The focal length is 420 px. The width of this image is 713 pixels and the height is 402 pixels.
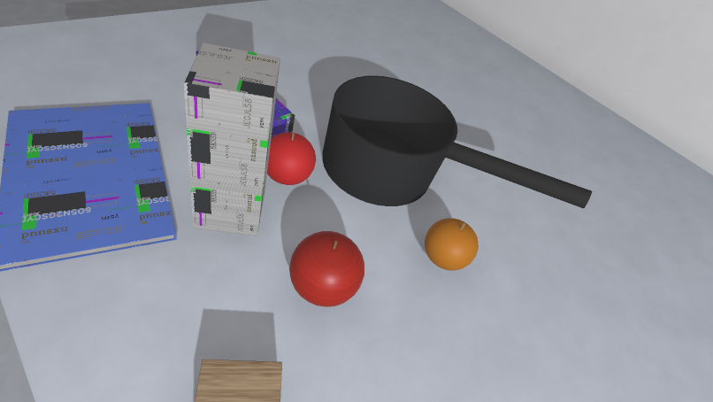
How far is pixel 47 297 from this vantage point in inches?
15.33

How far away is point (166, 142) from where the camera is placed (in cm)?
55.8

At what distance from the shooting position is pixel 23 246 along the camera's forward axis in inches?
15.97

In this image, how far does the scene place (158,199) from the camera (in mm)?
481

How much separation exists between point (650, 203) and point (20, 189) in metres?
0.899

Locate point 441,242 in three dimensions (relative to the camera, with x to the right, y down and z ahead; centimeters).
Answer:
(9.8, 4.7, 49.0)

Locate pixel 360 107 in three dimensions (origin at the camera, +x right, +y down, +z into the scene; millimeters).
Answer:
(6, -141, 641)

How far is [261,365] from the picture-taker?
0.361 meters

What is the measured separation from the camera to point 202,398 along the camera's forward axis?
1.093 ft

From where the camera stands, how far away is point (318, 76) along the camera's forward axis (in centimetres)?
75.2

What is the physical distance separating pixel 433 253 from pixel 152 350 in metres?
0.308

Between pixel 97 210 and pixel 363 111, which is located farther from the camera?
pixel 363 111

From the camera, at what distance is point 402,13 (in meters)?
1.025

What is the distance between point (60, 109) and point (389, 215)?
0.450 meters

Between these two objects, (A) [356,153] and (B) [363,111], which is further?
(B) [363,111]

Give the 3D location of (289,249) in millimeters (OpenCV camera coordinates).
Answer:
(-77, 56, 491)

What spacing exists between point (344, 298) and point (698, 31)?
826 millimetres

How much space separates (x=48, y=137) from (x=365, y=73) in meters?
0.514

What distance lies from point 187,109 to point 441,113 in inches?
14.39

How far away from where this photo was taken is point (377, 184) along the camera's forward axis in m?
0.544
